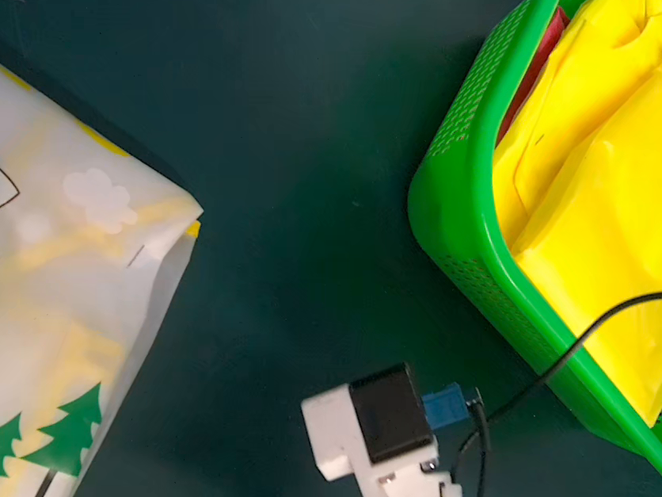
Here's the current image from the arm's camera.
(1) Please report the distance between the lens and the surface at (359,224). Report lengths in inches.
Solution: Roughly 13.2 inches.
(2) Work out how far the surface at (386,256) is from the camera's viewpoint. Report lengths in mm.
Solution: Roughly 346 millimetres.
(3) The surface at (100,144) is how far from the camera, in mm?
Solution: Roughly 234 millimetres.
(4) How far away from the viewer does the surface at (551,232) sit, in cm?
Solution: Roughly 32.1 centimetres.
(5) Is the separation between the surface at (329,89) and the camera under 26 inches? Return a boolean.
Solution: True
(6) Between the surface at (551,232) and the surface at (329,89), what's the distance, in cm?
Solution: Roughly 16.0 centimetres.
